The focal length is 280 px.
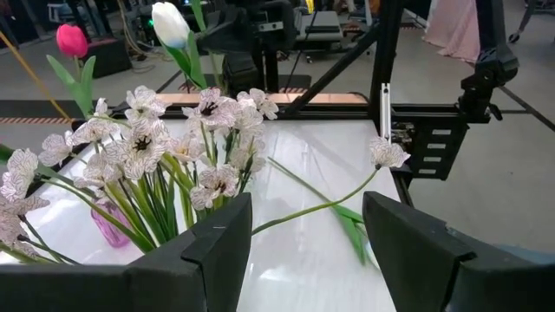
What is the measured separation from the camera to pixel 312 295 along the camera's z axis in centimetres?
37.7

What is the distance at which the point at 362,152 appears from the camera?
25.05 inches

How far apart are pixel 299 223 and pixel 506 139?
8.416 feet

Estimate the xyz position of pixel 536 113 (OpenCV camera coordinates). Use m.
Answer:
(2.360, -0.412, 2.558)

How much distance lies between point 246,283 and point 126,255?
0.657 ft

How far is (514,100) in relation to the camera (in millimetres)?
2846

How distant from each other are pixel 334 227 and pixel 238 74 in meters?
0.434

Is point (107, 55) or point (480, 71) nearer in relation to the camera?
point (480, 71)

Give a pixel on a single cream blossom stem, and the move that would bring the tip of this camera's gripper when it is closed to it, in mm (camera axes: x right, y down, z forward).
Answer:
(348, 196), offset (108, 46, 376)

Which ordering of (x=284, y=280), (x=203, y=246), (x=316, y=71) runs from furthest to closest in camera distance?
(x=316, y=71) → (x=284, y=280) → (x=203, y=246)

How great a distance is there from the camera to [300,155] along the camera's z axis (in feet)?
2.089

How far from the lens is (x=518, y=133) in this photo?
2.320 metres

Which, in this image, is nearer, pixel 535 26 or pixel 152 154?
pixel 152 154

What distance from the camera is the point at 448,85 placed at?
3143 mm

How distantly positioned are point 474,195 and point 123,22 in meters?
4.945

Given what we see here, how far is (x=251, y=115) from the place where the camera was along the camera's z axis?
0.654ft

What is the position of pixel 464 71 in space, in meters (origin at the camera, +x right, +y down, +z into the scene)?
(2.304, -1.090, 3.474)

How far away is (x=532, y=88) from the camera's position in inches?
118.78
